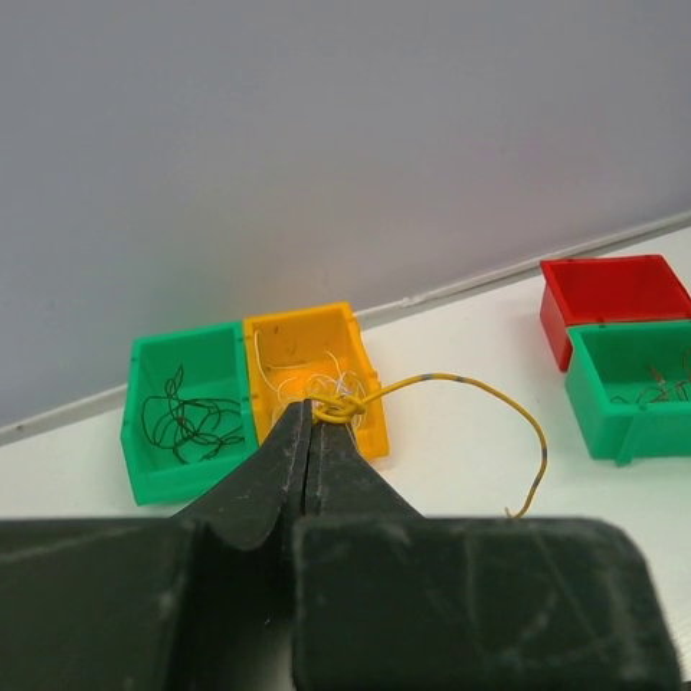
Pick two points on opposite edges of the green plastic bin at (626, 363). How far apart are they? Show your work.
True size ≈ 13.2 cm
Edges: (675, 321), (682, 454)
Apparent size = sqrt((682 - 675)^2 + (454 - 321)^2) = 133 px
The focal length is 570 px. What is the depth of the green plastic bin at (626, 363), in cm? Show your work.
Depth = focal length * true size / apparent size = 570 * 13.2 / 133 = 56.6 cm
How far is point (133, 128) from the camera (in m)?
0.515
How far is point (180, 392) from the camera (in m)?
0.644
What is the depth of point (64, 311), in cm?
60.0
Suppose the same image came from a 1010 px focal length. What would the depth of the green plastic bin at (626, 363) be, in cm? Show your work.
Depth = focal length * true size / apparent size = 1010 * 13.2 / 133 = 100.2 cm
